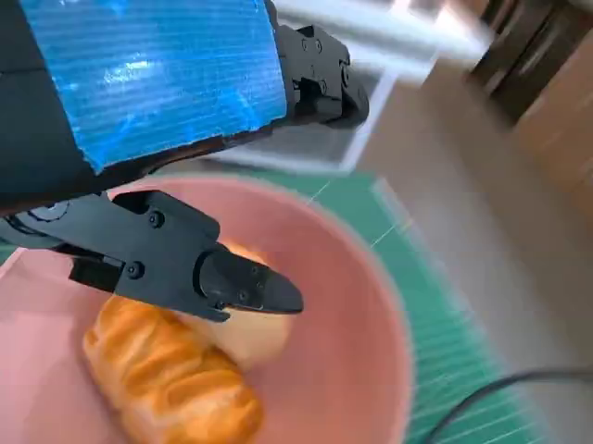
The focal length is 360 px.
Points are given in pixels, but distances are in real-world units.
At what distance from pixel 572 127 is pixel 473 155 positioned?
1.630 ft

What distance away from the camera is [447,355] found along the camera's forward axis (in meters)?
0.297

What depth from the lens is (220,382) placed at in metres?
0.170

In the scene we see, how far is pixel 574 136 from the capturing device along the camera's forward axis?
1.919m

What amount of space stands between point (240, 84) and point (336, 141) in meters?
1.459

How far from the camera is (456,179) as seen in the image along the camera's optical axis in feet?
6.157

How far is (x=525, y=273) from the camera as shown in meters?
1.510

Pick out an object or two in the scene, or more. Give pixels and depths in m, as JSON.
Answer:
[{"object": "bread", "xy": [177, 375], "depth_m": 0.169}]

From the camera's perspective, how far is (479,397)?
0.279m

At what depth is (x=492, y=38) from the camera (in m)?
2.611

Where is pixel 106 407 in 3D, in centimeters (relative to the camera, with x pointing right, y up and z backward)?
(-9.3, -9.0, -17.6)

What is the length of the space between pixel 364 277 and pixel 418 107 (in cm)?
244.0

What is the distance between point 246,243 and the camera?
24.3 cm

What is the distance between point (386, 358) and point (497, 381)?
167 mm

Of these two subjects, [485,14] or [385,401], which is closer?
[385,401]

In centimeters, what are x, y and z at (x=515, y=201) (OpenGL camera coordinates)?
(114.9, 12.1, -188.2)

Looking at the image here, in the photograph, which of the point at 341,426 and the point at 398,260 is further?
the point at 398,260

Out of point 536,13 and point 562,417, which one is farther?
point 536,13
